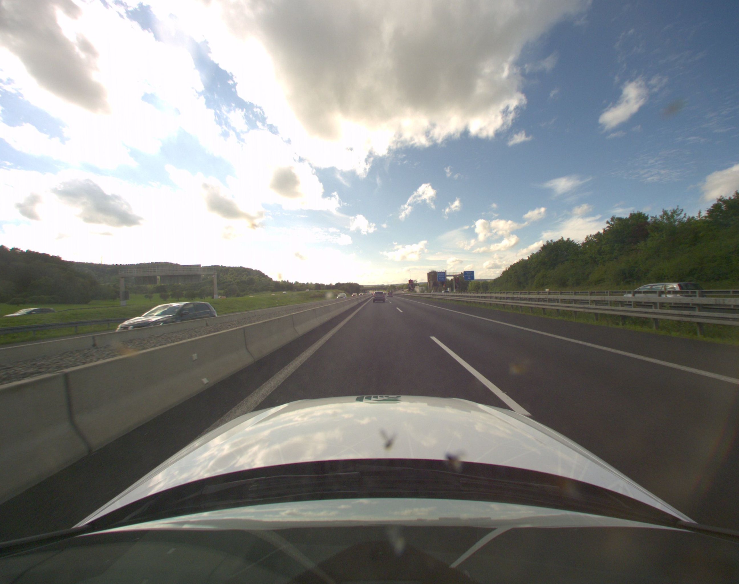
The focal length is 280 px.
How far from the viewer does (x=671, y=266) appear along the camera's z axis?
3124cm

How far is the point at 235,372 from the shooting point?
4783mm

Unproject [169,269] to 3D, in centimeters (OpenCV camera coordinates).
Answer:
(-4586, -458, 6168)

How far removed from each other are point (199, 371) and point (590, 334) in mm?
10865

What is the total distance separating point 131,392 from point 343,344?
5216 mm

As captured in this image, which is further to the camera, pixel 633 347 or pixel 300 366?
pixel 633 347

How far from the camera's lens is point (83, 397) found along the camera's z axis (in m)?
2.82

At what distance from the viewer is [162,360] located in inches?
153

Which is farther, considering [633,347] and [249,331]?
[633,347]

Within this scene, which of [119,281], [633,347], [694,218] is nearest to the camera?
[633,347]

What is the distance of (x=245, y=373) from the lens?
5.39m

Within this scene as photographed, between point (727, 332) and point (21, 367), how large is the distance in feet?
51.9

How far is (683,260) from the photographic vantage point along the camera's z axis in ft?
100

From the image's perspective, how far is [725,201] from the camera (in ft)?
102

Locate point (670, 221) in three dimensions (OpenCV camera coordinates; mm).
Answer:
(40452, -9239, 37777)

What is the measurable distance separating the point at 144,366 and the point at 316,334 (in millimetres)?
6701

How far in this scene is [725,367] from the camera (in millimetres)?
5142

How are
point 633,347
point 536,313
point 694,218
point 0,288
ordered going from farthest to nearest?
point 0,288 > point 694,218 > point 536,313 > point 633,347

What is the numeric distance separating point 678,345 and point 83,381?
1154 cm

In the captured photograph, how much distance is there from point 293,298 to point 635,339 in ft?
251

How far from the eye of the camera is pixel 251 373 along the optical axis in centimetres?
537

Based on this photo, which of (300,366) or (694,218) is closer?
(300,366)

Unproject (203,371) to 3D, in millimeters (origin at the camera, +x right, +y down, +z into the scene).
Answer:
(-2848, 1326, 4593)
